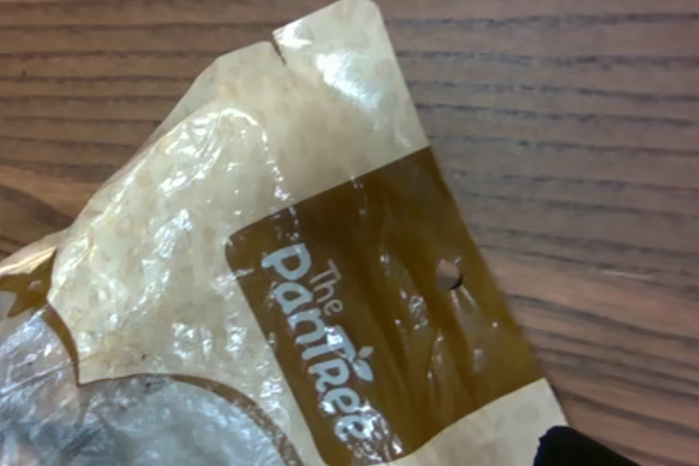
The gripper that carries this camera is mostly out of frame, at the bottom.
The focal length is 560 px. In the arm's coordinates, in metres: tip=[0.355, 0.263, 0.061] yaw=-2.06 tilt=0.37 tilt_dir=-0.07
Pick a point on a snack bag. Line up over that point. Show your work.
Snack bag: pixel (233, 369)
Going straight down, the gripper lands at: (307, 348)
Error right in the picture ≈ -0.016 m
Error up in the picture ≈ 0.000 m
Picture right, in the arm's axes = (cos(yaw), sin(yaw)) = (cos(-2.06), sin(-2.06)) = (-0.470, -0.883)
Picture up, in the arm's axes = (-sin(yaw), cos(yaw)) = (0.883, -0.470)
Move = error right · picture right + error up · picture up = -0.016 · (-0.470, -0.883) + 0.000 · (0.883, -0.470) = (0.008, 0.014) m
New position = tip + move = (0.355, 0.263) + (0.008, 0.014) = (0.363, 0.277) m
Length of the move = √(0.008² + 0.014²) = 0.016 m
Lined up before the move (within 0.02 m)? 0.016 < 0.02, so yes
